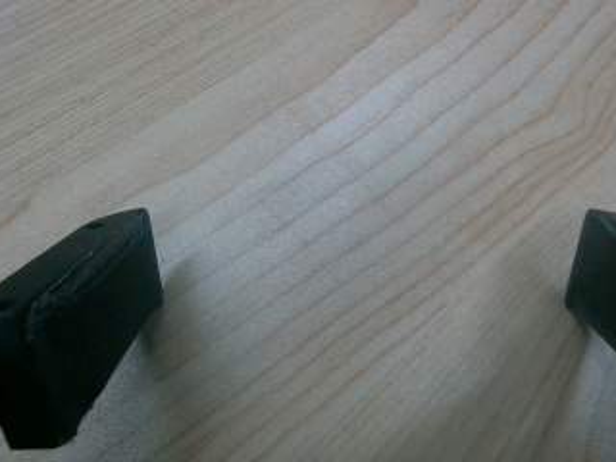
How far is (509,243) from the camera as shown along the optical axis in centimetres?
9.8

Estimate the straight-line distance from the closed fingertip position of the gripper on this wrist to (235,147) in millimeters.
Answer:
43

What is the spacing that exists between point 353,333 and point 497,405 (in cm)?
3.4

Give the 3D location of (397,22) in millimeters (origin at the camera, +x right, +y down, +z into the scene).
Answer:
(28, -65, 127)

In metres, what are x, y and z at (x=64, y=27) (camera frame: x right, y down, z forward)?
(-0.076, -0.064, 0.134)

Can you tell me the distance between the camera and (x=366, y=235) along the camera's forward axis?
10.2cm

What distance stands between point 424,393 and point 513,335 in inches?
0.94

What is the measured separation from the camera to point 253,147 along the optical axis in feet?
0.371

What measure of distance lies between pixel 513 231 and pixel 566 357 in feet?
0.100

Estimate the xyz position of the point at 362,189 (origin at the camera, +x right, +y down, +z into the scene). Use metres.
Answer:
(0.014, -0.011, 0.106)

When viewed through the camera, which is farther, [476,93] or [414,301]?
[476,93]

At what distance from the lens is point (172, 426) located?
0.089 metres

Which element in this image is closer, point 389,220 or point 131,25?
point 389,220

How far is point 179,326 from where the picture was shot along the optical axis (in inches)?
3.80

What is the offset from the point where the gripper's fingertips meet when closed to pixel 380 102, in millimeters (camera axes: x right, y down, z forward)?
(4, -38, 5)

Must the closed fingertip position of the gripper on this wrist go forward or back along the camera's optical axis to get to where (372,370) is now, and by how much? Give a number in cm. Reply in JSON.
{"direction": "back", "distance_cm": 2.1}

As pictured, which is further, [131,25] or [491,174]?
[131,25]

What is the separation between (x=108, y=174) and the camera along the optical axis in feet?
0.370

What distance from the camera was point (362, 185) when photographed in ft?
0.350

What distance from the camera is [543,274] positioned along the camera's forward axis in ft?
0.312

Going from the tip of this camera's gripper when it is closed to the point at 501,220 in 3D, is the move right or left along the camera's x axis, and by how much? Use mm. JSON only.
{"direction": "right", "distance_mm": 32}

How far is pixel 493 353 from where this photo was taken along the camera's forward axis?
8.9 cm

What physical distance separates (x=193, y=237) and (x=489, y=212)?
0.074 metres

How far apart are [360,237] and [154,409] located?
59mm

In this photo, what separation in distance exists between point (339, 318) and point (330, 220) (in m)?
0.024
